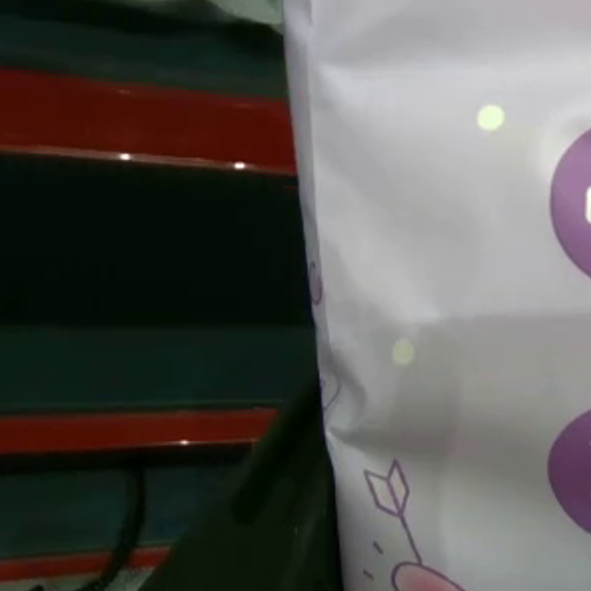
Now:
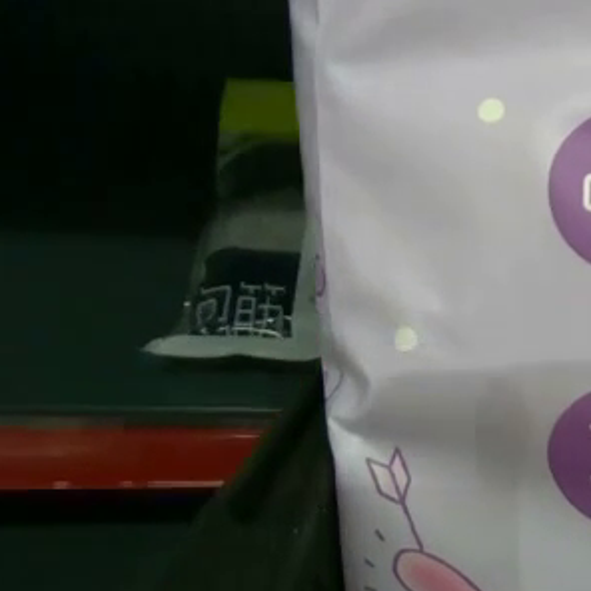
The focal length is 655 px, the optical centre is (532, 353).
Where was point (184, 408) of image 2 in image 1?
[9, 49]
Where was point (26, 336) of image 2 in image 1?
out of view
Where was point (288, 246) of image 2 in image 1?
out of view
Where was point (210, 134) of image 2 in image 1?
out of view
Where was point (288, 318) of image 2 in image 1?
out of view
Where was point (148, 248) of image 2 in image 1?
out of view
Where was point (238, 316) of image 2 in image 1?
out of view
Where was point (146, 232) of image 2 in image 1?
out of view
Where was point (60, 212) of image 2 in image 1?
out of view
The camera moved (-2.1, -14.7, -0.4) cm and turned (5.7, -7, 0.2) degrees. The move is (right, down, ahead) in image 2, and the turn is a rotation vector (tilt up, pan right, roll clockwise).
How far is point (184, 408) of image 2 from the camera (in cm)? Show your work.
In image 1: (9, 49)
Lens distortion: small
Corrected for the turn = (9, 49) rotated by (-5.7, 7, -0.2) degrees = (144, 147)
Parallax in y = 147 - 408 = -261 px
Pixels from centre = 147 - 353 = -206 px
Depth = (focal length · move down - pixels from centre · move ahead) / parallax = (655 · (-14.7) - (-206) · (-0.4)) / (-261) = (-9628.5 - 82.4) / (-261) = -9710.9 / (-261) = 37.2 cm
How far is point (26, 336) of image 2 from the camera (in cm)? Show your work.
In image 1: out of view, so can't triangulate
Depth by eye ≈ 38.3 cm
